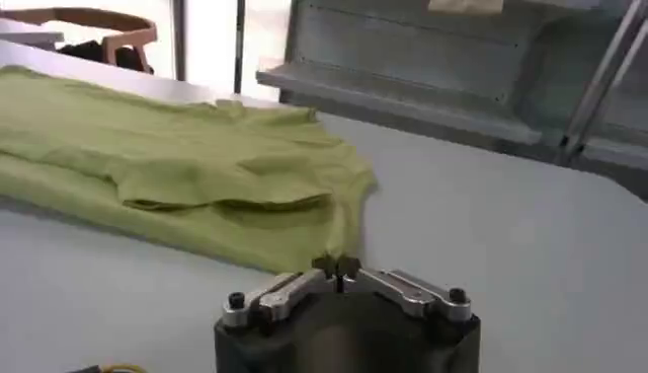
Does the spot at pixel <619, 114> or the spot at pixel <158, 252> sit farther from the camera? spot at pixel <619, 114>
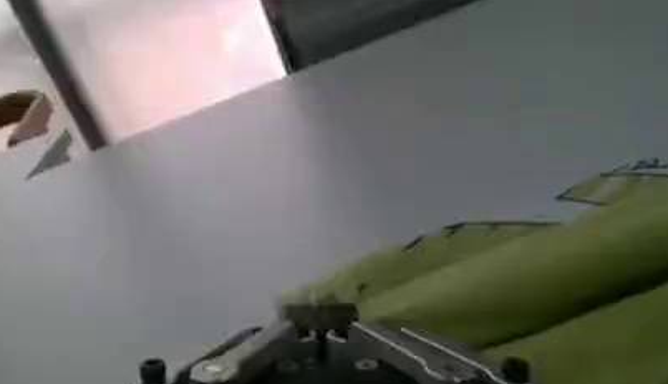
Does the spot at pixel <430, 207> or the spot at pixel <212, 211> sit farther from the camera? spot at pixel <212, 211>
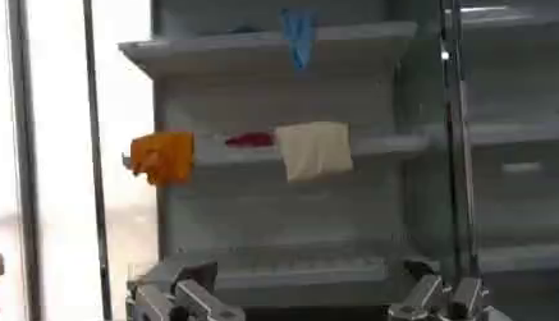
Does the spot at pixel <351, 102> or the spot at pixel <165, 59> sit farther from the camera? spot at pixel <351, 102>
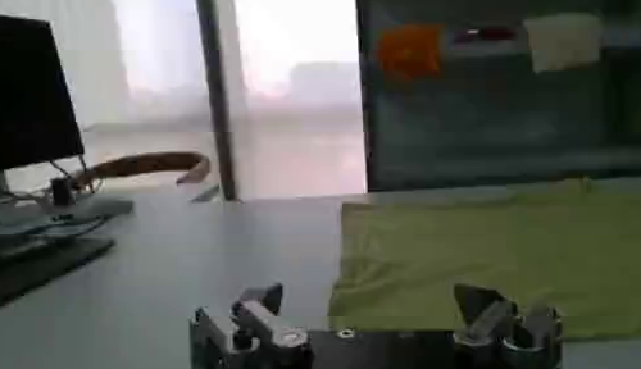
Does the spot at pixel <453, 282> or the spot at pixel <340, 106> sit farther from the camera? spot at pixel <340, 106>
